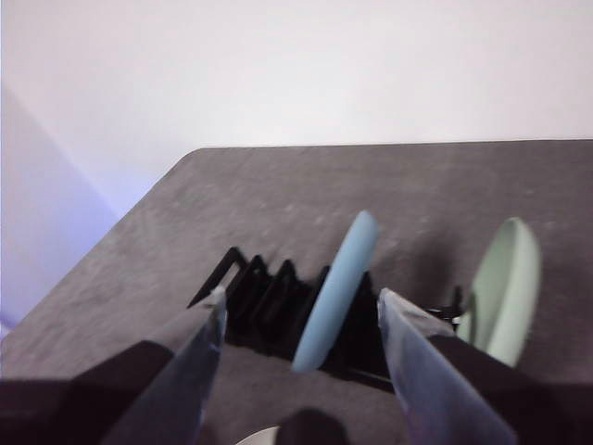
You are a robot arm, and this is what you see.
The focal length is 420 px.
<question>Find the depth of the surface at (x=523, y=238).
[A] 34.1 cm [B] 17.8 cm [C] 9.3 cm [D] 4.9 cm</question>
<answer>[A] 34.1 cm</answer>
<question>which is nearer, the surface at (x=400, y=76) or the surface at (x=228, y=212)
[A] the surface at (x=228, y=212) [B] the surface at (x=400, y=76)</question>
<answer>[B] the surface at (x=400, y=76)</answer>
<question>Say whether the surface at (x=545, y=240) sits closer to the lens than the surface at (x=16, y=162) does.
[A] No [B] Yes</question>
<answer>[B] Yes</answer>
